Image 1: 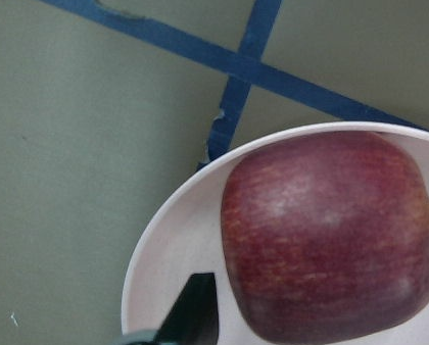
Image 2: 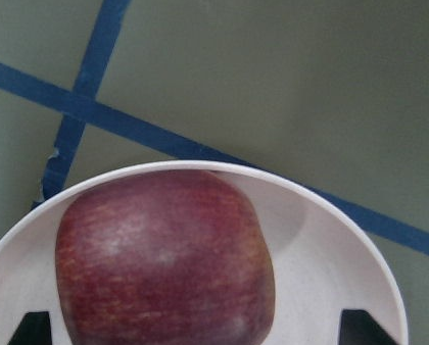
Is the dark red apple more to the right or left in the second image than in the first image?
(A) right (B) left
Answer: (B) left
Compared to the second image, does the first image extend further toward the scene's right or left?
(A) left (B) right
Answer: (A) left
